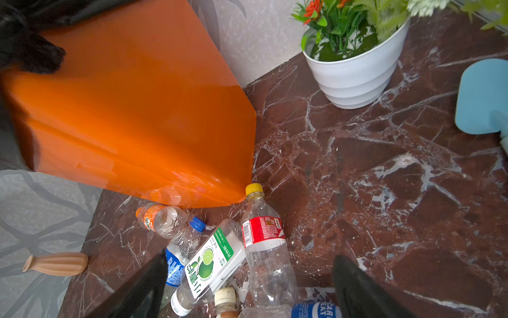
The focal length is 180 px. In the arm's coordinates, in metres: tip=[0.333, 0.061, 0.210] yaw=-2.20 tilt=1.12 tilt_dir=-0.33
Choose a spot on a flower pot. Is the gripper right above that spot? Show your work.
Flower pot: pixel (353, 80)
Where the gripper would land: (324, 272)
Error right in the image ≈ 0.104 m
Error up in the image ≈ 0.209 m
Image right, in the arm's axes = (cos(yaw), sin(yaw)) = (cos(-2.20), sin(-2.20)) = (-0.589, -0.808)
Image up, in the arm's axes = (-sin(yaw), cos(yaw)) = (0.808, -0.589)
Move = error right × image right + error up × image up = 0.104 × (-0.589, -0.808) + 0.209 × (0.808, -0.589) = (0.108, -0.207) m
Target = tip + move = (0.333, 0.061) + (0.108, -0.207) = (0.441, -0.146) m
Length of the move = √(0.108² + (-0.207)²) = 0.233 m
Lined up (within 0.02 m)? 0.233 ≥ 0.02, so no
